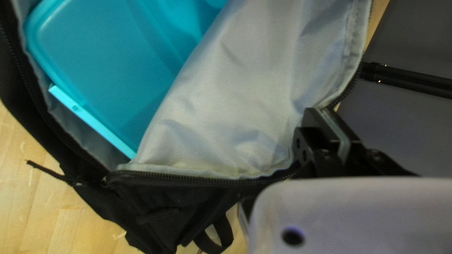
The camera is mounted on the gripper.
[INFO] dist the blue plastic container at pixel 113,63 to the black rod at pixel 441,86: 0.695 meters.
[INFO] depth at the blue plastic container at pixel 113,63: 0.180 meters.
